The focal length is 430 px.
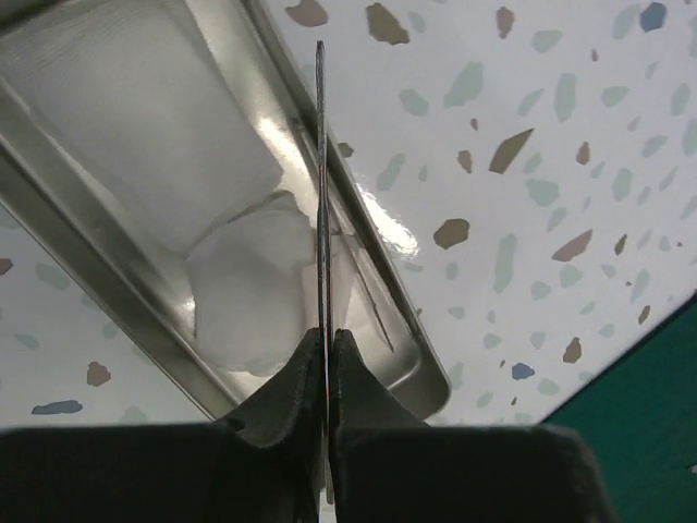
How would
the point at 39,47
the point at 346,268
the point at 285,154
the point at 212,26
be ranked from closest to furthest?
the point at 39,47, the point at 212,26, the point at 285,154, the point at 346,268

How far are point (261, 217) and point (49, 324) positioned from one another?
8.6cm

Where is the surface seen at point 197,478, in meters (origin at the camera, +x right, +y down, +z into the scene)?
(-0.012, 0.016, 0.031)

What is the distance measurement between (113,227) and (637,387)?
337 mm

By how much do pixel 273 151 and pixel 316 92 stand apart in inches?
1.04

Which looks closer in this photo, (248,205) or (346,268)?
(248,205)

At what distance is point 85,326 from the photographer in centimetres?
15.5

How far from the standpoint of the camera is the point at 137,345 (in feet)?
0.540

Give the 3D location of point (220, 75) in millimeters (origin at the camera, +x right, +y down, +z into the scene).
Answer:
(-44, -62, 137)

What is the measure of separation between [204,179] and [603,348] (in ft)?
0.856

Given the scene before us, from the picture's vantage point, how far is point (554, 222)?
0.217 meters

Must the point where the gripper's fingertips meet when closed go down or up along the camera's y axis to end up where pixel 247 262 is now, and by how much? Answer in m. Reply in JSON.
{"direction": "up", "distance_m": 0.026}

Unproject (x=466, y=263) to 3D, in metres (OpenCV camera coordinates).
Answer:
(0.054, -0.001, 0.207)

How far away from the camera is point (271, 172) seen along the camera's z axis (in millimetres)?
145

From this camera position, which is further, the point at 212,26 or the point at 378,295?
the point at 378,295

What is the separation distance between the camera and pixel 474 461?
32 millimetres

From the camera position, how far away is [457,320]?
0.219 m

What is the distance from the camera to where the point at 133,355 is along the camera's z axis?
0.166m

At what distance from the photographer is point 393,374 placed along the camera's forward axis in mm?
216

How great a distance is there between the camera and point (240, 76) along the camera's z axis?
0.143 metres

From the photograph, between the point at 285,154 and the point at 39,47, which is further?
the point at 285,154

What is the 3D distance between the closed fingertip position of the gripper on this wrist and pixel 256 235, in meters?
0.045

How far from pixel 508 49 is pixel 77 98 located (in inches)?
6.22

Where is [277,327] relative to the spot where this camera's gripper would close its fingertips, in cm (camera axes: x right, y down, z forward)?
(-2.4, 0.1, 2.5)

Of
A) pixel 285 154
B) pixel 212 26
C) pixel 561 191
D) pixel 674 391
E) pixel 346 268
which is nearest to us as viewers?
pixel 212 26

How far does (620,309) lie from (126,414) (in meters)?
0.277

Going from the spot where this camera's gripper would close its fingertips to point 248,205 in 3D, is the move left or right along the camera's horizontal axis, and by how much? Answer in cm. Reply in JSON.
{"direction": "left", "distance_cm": 2.9}
